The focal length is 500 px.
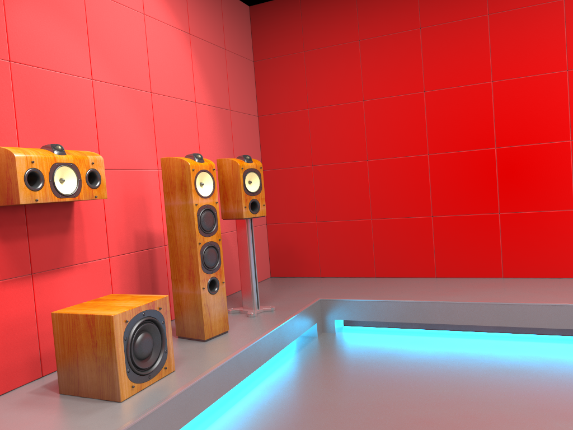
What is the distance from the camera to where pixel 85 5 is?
2.75 metres

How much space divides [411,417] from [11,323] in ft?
6.07

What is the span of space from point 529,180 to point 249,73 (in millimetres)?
2495

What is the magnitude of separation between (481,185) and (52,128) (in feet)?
9.86

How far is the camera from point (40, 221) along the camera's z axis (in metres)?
2.41

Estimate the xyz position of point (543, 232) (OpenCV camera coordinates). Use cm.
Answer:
(191, 13, 369)

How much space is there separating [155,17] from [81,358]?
2268mm

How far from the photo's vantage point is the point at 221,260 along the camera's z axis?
288cm

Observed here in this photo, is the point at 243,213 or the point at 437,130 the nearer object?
the point at 243,213

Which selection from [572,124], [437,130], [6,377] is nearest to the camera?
[6,377]

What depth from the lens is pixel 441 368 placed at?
2768 mm

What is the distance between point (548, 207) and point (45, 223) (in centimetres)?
335

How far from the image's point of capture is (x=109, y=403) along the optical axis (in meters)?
2.01

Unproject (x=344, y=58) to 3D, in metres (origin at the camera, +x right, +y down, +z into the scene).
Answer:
(0.49, -1.32, 4.20)

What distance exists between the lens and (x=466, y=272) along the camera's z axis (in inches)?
155

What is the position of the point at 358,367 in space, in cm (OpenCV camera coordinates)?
(42, 88, 287)

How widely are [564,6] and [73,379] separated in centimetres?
388

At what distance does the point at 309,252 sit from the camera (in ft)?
14.7

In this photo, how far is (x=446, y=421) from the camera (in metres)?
2.16

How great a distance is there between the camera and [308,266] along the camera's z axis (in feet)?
14.7

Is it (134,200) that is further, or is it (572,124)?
(572,124)

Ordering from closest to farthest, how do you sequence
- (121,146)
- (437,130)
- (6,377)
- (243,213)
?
(6,377)
(121,146)
(243,213)
(437,130)

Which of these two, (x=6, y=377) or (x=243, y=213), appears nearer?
(x=6, y=377)
